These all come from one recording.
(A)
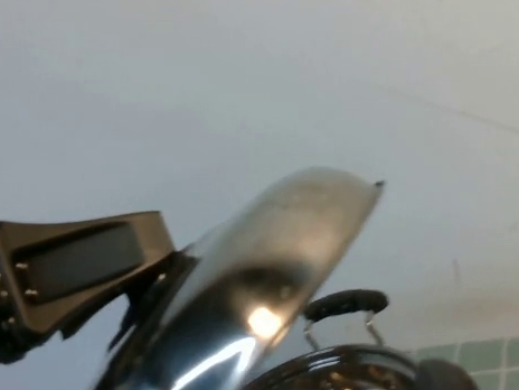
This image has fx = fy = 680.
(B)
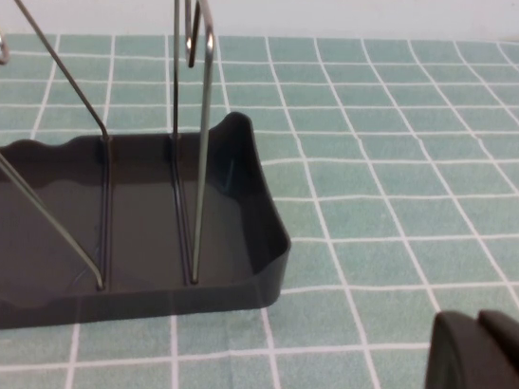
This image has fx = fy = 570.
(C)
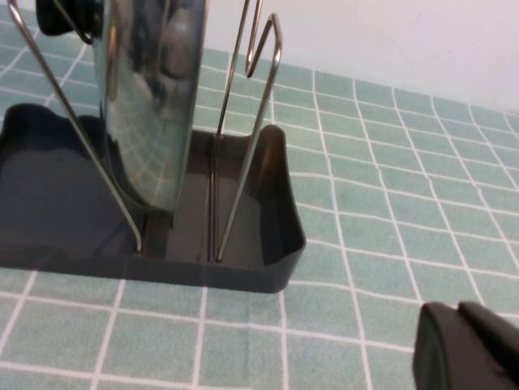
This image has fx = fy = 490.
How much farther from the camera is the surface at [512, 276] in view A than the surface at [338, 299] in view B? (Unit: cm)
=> 26.1
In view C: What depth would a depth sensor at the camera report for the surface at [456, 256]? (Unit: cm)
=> 41.8
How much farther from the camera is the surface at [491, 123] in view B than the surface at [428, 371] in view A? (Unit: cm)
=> 42.7
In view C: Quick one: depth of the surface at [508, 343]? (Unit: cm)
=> 9.5
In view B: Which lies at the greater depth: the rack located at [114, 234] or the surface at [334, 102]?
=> surface at [334, 102]
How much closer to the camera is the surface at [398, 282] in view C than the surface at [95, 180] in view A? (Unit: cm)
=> 35.2
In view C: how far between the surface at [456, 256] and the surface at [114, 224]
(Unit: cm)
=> 27.9
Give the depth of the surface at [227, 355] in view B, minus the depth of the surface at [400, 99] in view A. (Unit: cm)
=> -24.4
